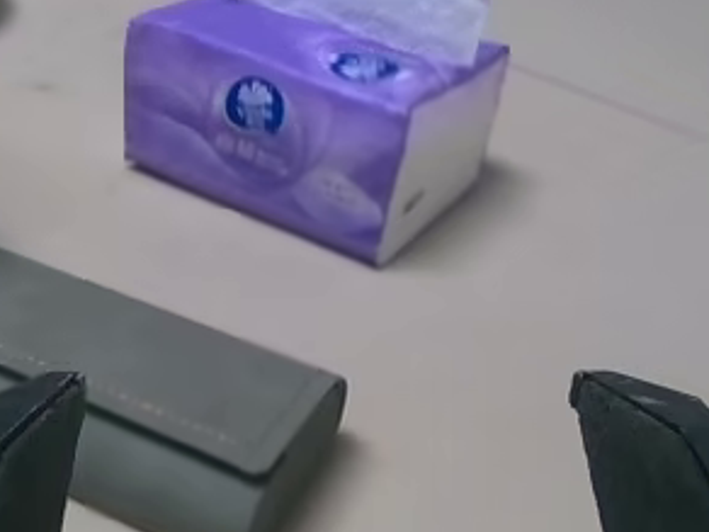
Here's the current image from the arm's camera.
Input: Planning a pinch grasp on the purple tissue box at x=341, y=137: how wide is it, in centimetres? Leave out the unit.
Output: 7.3
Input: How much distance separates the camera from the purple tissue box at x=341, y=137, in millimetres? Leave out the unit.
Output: 325
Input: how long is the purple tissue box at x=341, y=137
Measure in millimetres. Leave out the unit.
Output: 140
